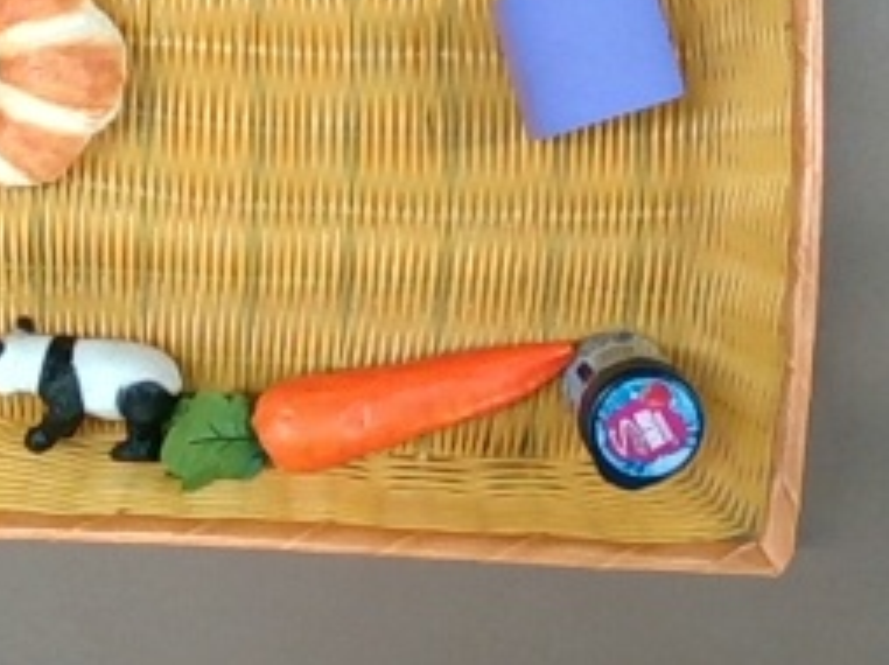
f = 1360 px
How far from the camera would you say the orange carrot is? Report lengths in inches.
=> Estimated at 23 in.
